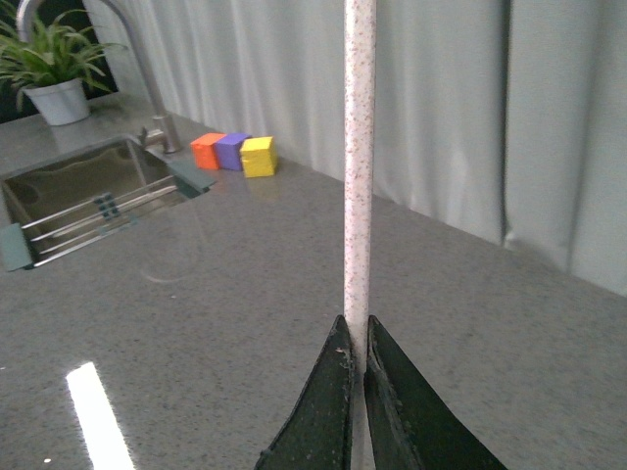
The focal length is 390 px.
> How far from the spot at pixel (89, 284) is the spot at pixel (177, 49)? Measure in m. Answer in JSON.
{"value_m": 0.792}
> From where this photo was taken, how far away is the spot at pixel (460, 64)? Measure in m. Answer in JSON.
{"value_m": 0.451}
> What's the spatial distance between the spot at pixel (254, 381) and the spot at pixel (460, 64)? Measure in m. Answer in JSON.
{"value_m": 0.425}
> For the spot at pixel (64, 188) and the spot at pixel (21, 331), which is farther from the camera? Answer in JSON.
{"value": "spot at pixel (64, 188)"}
> The spot at pixel (51, 392) is it farther from camera than the spot at pixel (89, 284)? Answer in JSON.
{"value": false}
> Is distance camera to the spot at pixel (254, 381) smaller than 0.8 m? Answer in JSON.
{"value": true}
